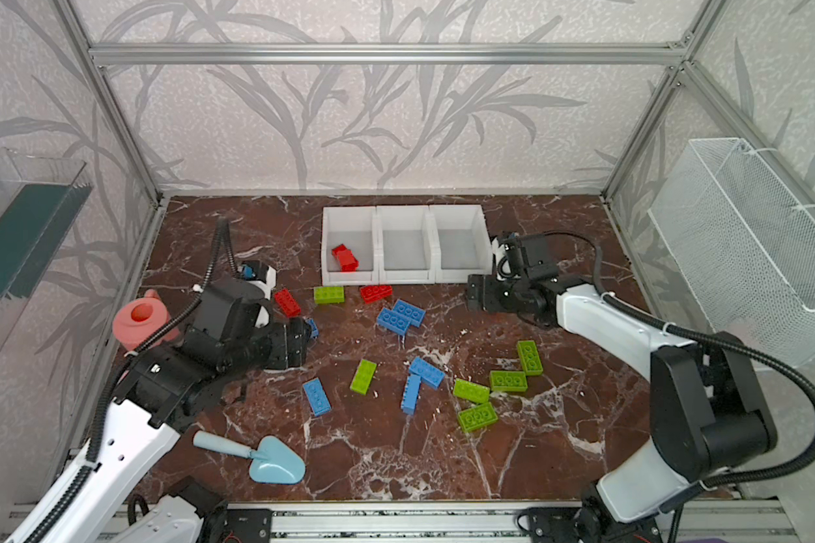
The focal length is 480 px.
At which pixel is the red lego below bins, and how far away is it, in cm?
(372, 294), 102.1 cm
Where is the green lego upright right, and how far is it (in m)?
(532, 366), 0.916 m
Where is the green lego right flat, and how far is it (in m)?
(500, 379), 0.896 m
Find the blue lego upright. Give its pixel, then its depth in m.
(412, 396), 0.871 m
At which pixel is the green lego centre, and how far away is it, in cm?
(360, 383), 90.8 cm
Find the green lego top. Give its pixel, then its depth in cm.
(324, 296), 101.7 cm
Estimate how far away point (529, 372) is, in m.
0.912
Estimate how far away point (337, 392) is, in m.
0.903
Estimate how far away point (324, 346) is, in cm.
96.5
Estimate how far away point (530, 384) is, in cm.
89.2
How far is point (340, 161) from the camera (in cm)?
120.0
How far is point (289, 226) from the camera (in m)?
1.168
